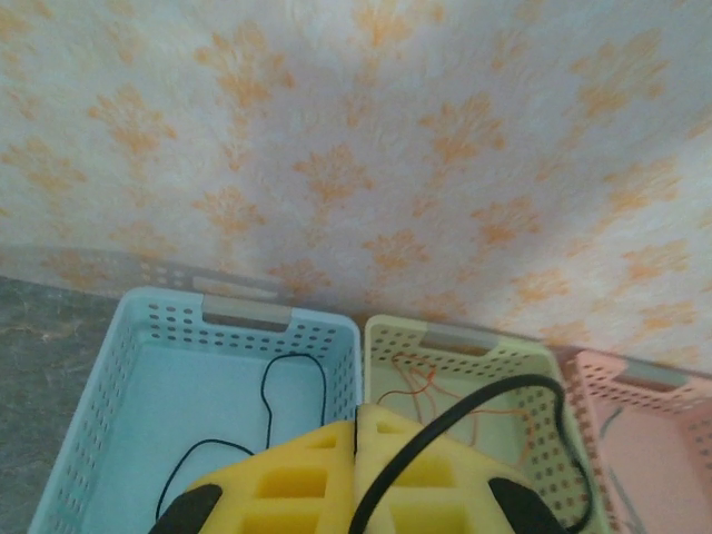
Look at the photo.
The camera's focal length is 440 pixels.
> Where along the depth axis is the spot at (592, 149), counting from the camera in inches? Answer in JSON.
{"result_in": 11.6}
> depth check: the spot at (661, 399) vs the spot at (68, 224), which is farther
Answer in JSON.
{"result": "spot at (661, 399)"}
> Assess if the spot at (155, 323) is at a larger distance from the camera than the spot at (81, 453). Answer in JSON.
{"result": true}
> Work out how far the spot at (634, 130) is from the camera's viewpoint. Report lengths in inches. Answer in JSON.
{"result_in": 11.1}
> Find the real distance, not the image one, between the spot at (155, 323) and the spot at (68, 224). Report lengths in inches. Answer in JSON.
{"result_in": 4.4}
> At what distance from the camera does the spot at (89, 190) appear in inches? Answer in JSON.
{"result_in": 13.7}
